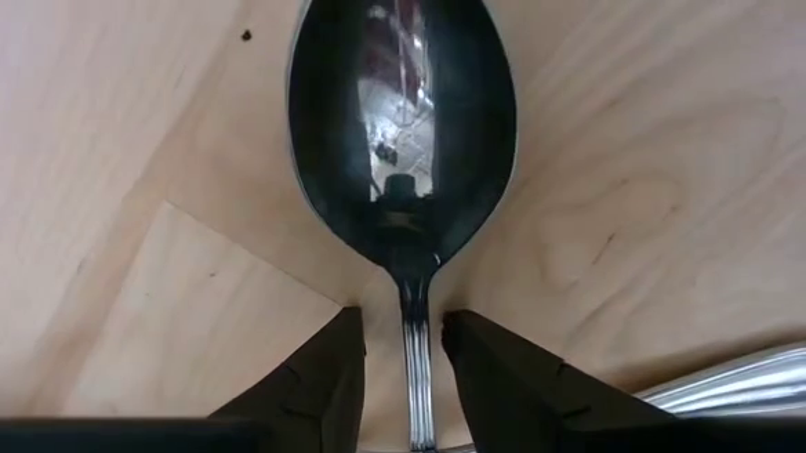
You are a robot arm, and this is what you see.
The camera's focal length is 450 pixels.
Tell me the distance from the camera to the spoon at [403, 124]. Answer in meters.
approximately 0.083 m

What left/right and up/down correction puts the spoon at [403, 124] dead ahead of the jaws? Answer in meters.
0.003 m left, 0.049 m up

